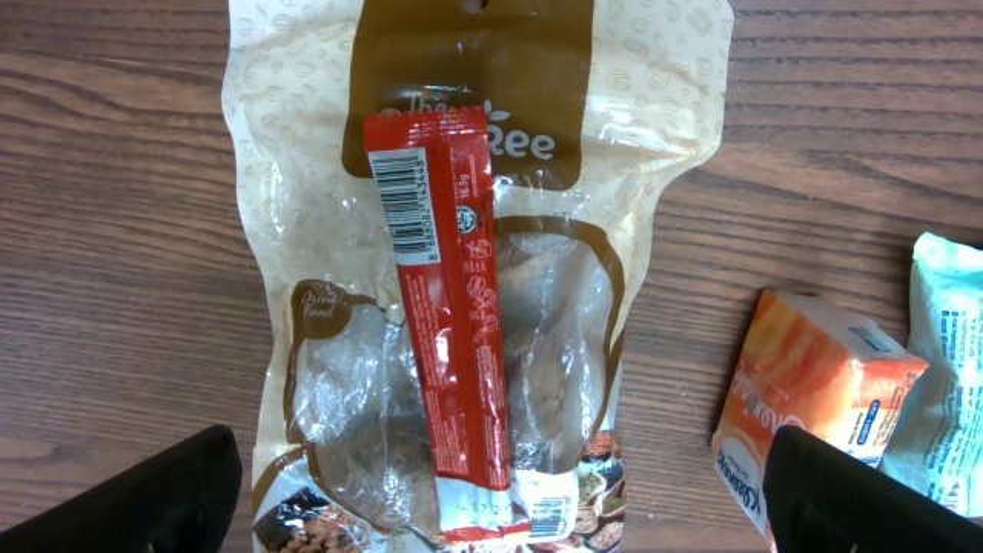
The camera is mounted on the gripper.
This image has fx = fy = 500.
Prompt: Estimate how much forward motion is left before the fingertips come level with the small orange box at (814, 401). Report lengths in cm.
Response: Approx. 4.4 cm

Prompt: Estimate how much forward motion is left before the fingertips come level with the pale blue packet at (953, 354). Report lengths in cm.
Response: Approx. 6.1 cm

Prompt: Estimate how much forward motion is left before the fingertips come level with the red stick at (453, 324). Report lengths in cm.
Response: Approx. 5.8 cm

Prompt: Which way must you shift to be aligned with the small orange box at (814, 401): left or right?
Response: Right

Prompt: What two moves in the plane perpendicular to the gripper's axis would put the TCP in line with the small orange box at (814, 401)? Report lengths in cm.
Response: Right: 9.5 cm; down: 2.4 cm

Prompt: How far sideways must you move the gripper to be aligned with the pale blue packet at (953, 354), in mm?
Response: Right: 148 mm

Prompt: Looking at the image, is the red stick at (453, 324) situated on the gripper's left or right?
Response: Left

